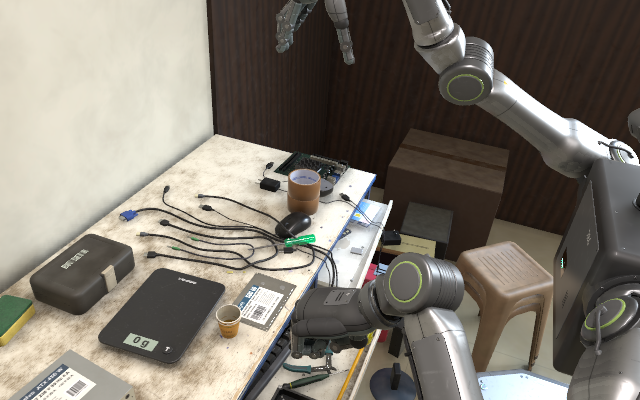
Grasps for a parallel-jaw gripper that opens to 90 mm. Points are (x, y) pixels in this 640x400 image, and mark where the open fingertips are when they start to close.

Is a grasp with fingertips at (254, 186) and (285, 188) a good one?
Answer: Yes

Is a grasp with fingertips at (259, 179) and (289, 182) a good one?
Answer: No

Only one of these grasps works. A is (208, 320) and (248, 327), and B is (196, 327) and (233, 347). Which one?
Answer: A

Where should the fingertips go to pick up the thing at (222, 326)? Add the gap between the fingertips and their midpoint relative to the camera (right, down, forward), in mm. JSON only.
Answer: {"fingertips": [[211, 326], [246, 323]], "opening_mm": 67, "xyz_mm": [-177, 242, 981]}

